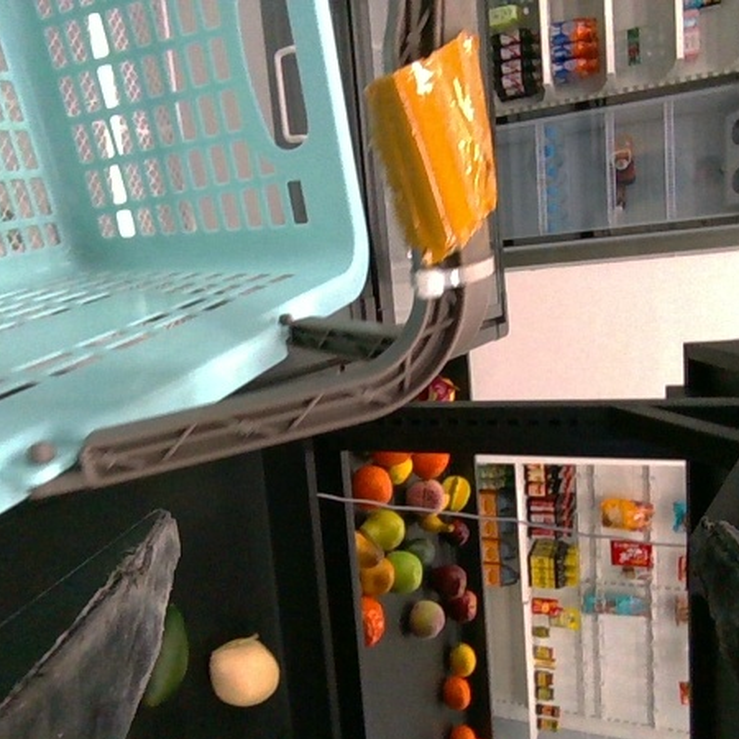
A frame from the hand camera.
Question: Would the gripper still be short of the teal basket at column 102, row 247 after advancing 500 mm in the direction it points?
Answer: No.

Question: State the lateral offset of the teal basket at column 102, row 247 with respect to the gripper tips. Reply in plain English.
Answer: The lateral move that lines the hand up with the teal basket at column 102, row 247 is 180 mm to the left.

